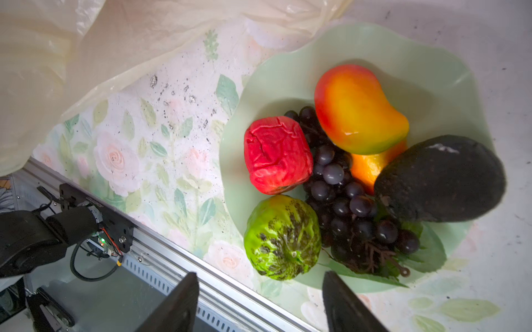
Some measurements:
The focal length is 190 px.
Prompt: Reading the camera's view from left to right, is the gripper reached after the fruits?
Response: no

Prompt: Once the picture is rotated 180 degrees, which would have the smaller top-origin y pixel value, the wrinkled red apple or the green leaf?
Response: the green leaf

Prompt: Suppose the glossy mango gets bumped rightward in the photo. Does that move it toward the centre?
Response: no

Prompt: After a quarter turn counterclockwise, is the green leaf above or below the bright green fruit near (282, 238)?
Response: above

